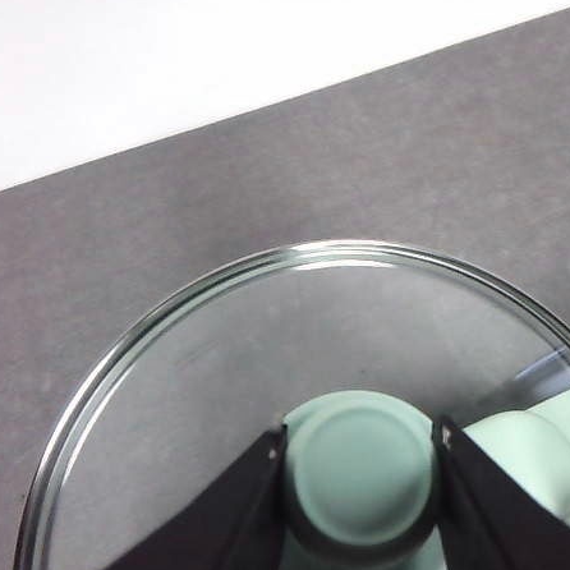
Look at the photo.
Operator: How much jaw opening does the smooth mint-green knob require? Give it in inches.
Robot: 1.1 inches
